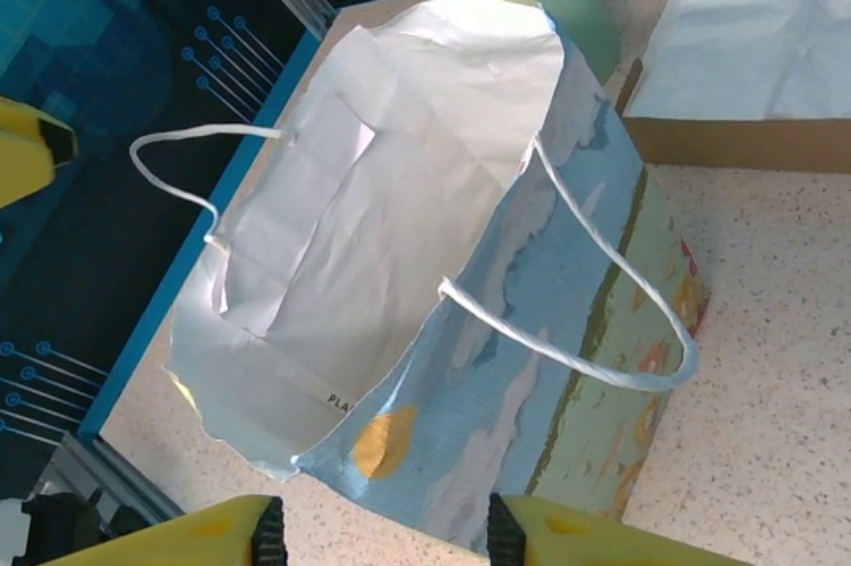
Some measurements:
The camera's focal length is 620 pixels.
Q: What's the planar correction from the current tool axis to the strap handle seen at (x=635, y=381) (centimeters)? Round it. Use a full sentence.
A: The sideways and vertical offset from the gripper's axis to the strap handle seen at (x=635, y=381) is 7 centimetres right and 3 centimetres down.
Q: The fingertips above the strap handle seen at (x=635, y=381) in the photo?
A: No.
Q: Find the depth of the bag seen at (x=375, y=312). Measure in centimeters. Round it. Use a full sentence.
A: The image puts the bag at a depth of 37 centimetres.
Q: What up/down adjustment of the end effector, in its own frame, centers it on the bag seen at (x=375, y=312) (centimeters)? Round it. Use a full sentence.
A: For the arm to point straight at the bag seen at (x=375, y=312), its up/down shift in the end effector's frame is 10 centimetres down.
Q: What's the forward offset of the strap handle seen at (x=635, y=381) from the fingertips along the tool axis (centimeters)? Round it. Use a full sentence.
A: Ignoring sideways offset, the strap handle seen at (x=635, y=381) is ahead of the fingertips along the gripper's pointing direction by 8 centimetres.
